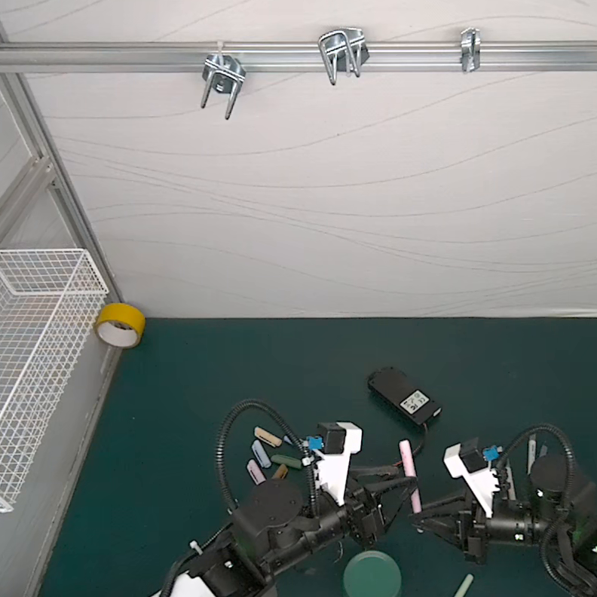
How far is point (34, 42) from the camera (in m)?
0.822
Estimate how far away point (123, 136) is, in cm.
94.8
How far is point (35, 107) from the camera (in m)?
0.893
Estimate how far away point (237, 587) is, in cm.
58.3
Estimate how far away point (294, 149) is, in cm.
96.2
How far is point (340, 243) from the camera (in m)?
1.116
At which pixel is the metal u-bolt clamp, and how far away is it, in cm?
(223, 71), 81.0 cm
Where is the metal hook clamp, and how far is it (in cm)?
(344, 50), 78.7 cm
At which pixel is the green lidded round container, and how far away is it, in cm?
(372, 578), 76.9 cm
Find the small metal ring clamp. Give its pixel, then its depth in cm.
(470, 57), 79.6 cm
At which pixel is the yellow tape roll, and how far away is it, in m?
(117, 322), 1.180 m
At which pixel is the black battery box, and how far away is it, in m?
(400, 390), 1.098 m
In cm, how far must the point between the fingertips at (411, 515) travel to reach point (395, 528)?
7.5
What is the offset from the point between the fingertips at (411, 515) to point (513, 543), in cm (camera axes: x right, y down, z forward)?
12.2, 1.8, -5.8
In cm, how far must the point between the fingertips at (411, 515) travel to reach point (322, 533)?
14.9
